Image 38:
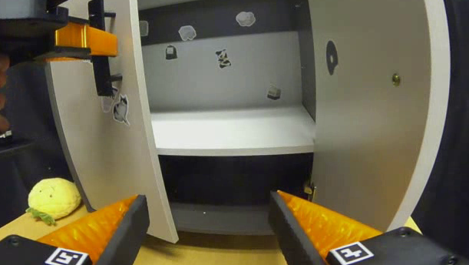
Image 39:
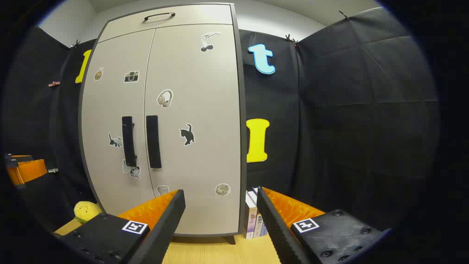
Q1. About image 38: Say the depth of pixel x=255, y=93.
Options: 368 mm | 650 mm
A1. 650 mm

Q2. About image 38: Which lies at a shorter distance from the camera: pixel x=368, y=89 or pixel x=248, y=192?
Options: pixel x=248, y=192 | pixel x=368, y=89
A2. pixel x=368, y=89

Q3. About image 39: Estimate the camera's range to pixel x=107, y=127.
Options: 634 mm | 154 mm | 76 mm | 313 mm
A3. 313 mm

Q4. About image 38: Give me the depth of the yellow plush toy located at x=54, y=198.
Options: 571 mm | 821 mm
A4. 571 mm

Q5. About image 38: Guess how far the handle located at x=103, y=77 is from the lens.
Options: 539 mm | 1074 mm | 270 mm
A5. 270 mm

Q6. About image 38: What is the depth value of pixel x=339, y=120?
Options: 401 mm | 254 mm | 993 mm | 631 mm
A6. 254 mm

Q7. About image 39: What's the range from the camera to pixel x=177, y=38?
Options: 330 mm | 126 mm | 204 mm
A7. 330 mm

